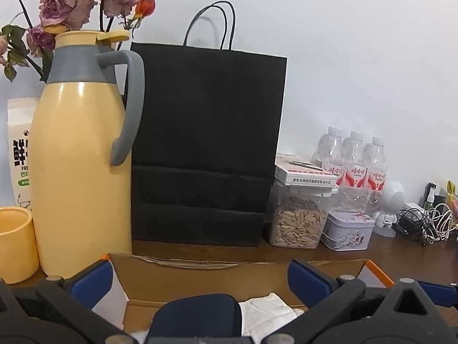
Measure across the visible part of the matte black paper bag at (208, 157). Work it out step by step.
True span ~ 32.7 cm
Edges: (208, 48), (208, 244)
Span in the image = 244 - 48 = 196 px
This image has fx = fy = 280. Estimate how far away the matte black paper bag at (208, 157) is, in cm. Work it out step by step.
Depth = focal length * true span / span in the image = 280 * 32.7 / 196 = 46.7 cm
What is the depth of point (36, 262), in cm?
32.7
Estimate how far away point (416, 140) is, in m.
0.569
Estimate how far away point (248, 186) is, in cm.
45.2
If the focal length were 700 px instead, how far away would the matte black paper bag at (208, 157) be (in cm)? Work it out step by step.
Depth = focal length * true span / span in the image = 700 * 32.7 / 196 = 116.8 cm
